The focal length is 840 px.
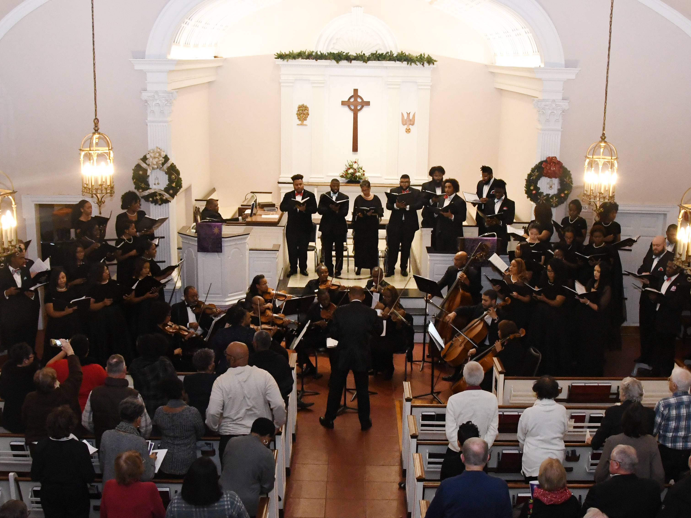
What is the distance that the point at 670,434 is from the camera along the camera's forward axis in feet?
25.5

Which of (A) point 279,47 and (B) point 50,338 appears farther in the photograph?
(A) point 279,47

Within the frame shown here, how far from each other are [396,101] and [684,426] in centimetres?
1314

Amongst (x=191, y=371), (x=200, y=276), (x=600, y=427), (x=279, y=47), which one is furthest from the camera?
(x=279, y=47)

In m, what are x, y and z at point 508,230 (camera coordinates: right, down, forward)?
(2.74, -0.49, 14.06)

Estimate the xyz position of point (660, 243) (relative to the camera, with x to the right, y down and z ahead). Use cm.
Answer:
(484, -24, 1279)

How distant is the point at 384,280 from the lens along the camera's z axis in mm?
14375

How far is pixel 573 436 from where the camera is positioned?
346 inches

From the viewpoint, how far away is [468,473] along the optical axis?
629 cm

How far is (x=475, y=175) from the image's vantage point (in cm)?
2007

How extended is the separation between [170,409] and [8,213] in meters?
2.70

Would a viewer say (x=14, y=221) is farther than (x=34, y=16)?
No

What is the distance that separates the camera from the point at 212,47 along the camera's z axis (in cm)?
1875

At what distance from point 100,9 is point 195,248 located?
4468mm

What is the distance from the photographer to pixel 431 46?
1970 cm

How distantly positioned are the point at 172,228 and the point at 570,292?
24.8 feet

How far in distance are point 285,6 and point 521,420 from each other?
1414cm

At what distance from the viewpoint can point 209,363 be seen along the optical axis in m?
8.38

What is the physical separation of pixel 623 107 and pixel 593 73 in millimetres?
851

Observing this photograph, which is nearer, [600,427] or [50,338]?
[600,427]

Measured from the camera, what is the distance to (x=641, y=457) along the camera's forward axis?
23.3ft

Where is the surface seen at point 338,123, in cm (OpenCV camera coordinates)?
(-17, -318, 1984)

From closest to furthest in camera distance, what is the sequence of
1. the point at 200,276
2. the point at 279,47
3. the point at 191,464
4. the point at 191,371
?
the point at 191,464 → the point at 191,371 → the point at 200,276 → the point at 279,47
